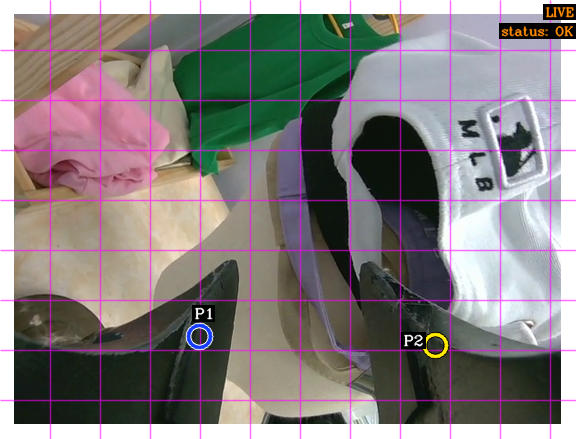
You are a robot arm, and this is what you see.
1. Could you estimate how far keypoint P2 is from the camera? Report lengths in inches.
2.6 in.
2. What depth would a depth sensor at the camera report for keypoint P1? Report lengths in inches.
3.6 in.
